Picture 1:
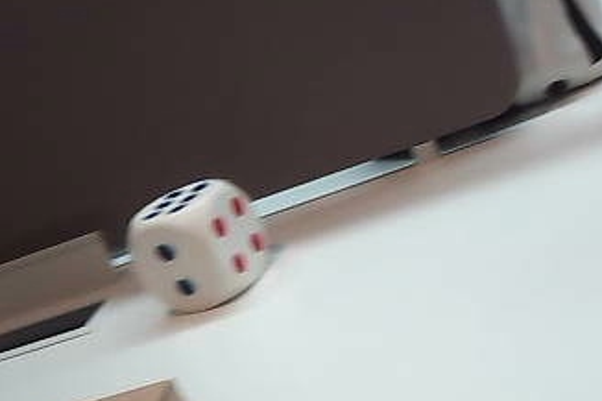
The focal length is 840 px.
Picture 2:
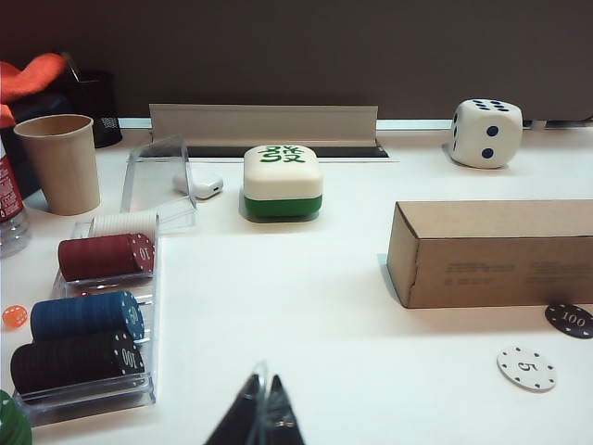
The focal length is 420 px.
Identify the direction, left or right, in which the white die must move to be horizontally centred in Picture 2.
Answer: Left
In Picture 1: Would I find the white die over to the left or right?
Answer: Left
